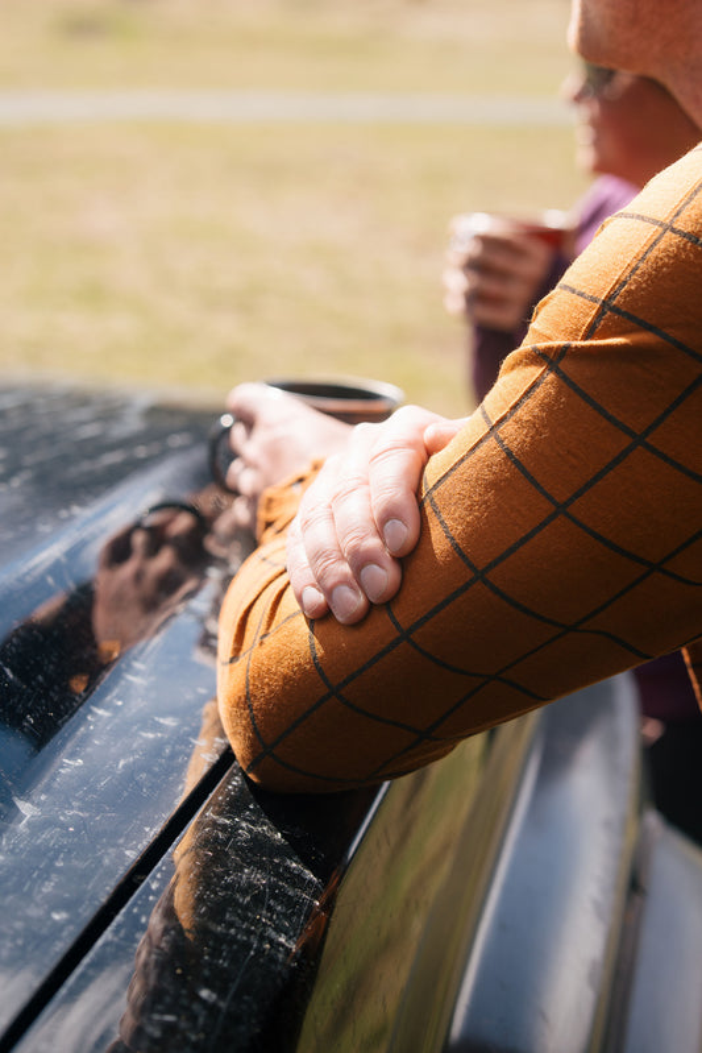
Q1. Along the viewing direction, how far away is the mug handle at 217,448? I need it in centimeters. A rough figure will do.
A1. 120cm

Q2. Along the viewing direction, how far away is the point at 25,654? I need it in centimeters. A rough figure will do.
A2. 99cm

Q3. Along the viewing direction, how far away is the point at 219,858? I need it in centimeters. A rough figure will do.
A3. 91cm

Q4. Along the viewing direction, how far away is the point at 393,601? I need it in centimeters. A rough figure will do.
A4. 88cm

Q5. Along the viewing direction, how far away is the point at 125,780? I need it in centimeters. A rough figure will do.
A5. 93cm

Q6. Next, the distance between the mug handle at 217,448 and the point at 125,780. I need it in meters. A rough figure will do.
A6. 0.34m

